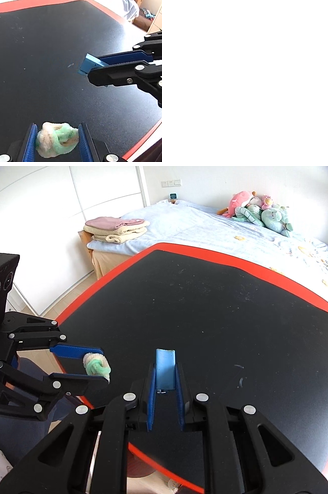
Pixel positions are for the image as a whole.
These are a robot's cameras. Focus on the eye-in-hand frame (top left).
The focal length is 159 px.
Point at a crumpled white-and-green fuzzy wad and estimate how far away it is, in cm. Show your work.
Position in the image: (57, 139)
Edge pixels: (56, 156), (58, 123)
Size in the image = √((58 − 56)² + (156 − 123)²) = 33 px
True size ≈ 2.4 cm
Depth = focal length × true size / size in the image = 159 × 2.4 / 33 = 11.6 cm
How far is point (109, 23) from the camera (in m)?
0.43
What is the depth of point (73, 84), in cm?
26.6
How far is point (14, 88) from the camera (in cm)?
24.5
